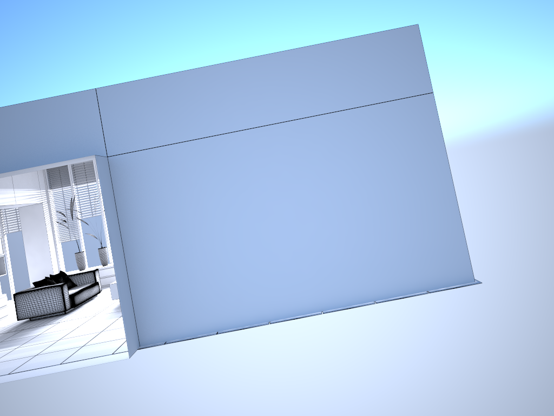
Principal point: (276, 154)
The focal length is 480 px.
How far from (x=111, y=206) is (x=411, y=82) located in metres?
3.75

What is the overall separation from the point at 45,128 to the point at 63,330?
335 cm

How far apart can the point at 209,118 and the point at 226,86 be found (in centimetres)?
43

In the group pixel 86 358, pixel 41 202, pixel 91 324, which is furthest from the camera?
pixel 41 202

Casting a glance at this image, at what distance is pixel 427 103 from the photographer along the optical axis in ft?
18.3

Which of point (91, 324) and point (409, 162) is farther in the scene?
point (91, 324)

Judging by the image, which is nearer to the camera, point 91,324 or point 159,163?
point 159,163

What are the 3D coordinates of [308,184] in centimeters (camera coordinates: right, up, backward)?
(36, -34, -554)

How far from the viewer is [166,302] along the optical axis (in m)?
5.49

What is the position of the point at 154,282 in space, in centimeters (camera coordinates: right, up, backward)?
(-142, -147, -551)

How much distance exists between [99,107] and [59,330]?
3801mm

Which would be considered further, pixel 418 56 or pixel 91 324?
pixel 91 324

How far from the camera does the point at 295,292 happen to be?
17.9ft

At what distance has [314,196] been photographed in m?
5.53

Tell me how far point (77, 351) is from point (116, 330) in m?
0.75

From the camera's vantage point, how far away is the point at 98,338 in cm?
627

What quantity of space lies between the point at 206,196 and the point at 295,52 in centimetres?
198

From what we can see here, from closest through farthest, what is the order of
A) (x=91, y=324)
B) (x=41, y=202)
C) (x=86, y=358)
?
(x=86, y=358) → (x=91, y=324) → (x=41, y=202)

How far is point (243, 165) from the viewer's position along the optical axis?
18.3 feet

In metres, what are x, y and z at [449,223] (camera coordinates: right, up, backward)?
(1.99, -0.79, -5.48)

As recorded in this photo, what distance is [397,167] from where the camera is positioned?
5.53m

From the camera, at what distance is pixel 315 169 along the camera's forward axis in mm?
5554

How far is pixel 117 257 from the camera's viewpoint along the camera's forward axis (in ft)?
17.5
